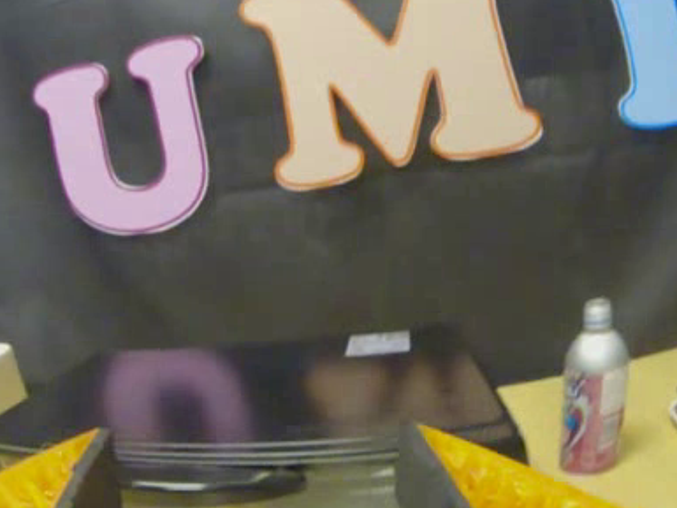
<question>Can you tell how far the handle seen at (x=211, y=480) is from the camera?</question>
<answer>~267 mm</answer>
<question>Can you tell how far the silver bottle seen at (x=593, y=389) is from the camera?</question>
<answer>~465 mm</answer>
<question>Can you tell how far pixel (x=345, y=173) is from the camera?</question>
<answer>~710 mm</answer>
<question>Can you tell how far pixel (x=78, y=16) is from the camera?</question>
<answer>~751 mm</answer>
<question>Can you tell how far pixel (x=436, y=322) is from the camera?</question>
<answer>~745 mm</answer>
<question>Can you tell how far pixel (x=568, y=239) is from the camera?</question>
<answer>~699 mm</answer>
